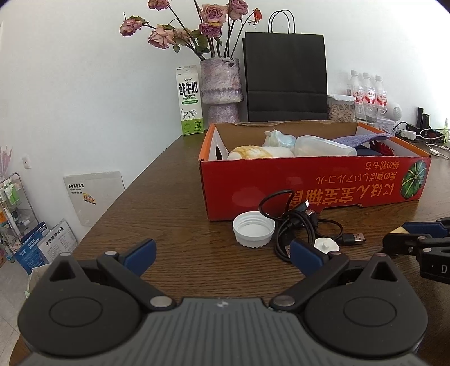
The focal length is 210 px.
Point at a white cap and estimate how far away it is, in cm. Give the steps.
Position in the image: (253, 230)
Opposite edges: (233, 229), (274, 229)
Apparent span = 274 - 233 = 41 px
Actual span ≈ 4.0 cm
Depth = focal length · actual span / apparent span = 210 · 4.0 / 41 = 20.5 cm
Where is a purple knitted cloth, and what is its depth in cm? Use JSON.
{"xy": [352, 141], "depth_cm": 28.8}
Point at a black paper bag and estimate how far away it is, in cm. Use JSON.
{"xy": [285, 65], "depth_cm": 55.7}
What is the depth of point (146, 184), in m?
0.355
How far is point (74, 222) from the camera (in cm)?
109.5
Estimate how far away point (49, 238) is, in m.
0.939
